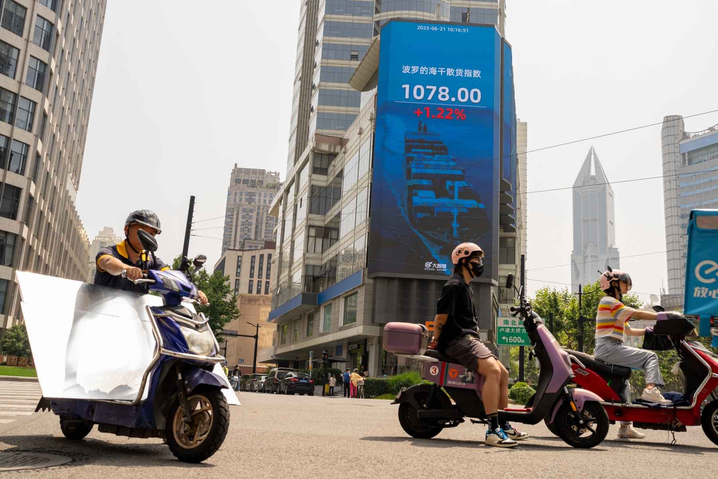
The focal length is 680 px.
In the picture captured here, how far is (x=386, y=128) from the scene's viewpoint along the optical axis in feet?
150

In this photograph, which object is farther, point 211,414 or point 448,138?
point 448,138

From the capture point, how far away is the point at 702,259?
9.23m

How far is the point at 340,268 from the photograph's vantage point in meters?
51.3

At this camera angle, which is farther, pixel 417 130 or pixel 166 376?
pixel 417 130

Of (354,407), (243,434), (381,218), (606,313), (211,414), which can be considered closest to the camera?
(211,414)

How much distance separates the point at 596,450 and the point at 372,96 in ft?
147

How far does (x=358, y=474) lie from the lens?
4.14 m

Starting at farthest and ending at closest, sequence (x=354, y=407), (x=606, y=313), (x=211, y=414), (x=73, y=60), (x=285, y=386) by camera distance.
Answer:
(x=73, y=60)
(x=285, y=386)
(x=354, y=407)
(x=606, y=313)
(x=211, y=414)

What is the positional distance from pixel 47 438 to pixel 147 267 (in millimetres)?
1785

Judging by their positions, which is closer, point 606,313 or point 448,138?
point 606,313

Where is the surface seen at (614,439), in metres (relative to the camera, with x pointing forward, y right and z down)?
(7.81, 2.95, 2.30)

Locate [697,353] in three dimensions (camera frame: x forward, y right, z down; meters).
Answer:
(7.30, 3.64, 1.23)

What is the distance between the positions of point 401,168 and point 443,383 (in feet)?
128

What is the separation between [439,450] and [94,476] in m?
2.87

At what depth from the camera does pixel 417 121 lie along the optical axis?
45688 mm

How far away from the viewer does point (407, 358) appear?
22.7 ft

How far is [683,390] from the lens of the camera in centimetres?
738

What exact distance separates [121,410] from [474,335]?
3360 millimetres

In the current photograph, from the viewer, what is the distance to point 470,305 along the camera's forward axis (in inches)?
256

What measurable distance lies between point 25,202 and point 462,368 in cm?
4763

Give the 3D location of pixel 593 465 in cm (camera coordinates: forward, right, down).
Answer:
(487, 168, 162)

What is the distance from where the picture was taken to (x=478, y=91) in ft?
152
